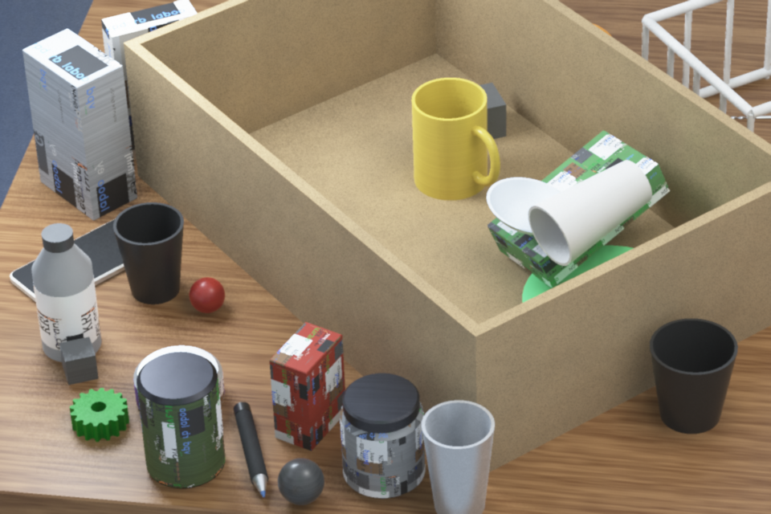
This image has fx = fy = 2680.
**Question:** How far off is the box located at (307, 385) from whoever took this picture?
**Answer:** 2.46 meters.

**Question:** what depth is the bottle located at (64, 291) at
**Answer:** 2.57 meters.

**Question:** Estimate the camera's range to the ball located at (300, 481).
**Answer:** 2.42 meters.

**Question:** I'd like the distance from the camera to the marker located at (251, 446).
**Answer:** 2.49 meters.

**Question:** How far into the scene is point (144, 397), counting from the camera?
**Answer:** 2.42 meters.

